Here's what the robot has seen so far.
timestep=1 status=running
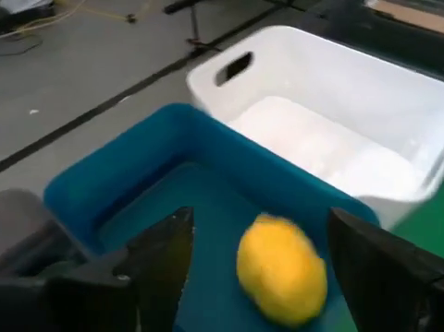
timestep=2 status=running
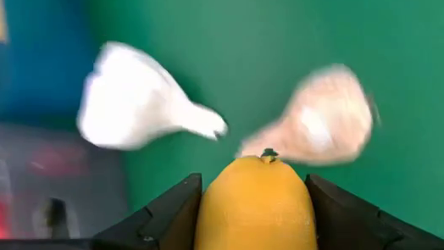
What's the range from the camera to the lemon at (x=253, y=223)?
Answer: roughly 7.7 centimeters
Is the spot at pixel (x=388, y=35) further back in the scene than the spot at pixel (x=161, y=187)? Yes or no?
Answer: no
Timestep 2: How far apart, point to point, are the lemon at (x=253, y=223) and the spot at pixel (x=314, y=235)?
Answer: roughly 2.0 centimeters
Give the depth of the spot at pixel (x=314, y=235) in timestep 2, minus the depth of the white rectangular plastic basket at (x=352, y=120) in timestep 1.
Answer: -21.9 centimeters
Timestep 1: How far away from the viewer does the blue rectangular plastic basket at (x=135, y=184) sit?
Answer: roughly 26.2 centimeters
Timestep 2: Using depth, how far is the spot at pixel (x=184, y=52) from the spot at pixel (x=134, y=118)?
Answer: roughly 6.2 centimeters
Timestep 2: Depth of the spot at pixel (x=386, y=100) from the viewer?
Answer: roughly 14.6 centimeters
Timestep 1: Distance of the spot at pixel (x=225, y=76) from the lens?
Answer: roughly 29.8 centimeters
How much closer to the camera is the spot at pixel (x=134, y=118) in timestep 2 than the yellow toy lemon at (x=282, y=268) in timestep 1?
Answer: 4.7 centimeters
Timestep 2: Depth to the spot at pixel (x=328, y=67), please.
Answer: roughly 15.3 centimeters
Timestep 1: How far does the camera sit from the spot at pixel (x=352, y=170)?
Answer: roughly 27.6 centimeters
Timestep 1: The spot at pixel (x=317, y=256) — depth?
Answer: roughly 19.1 centimeters
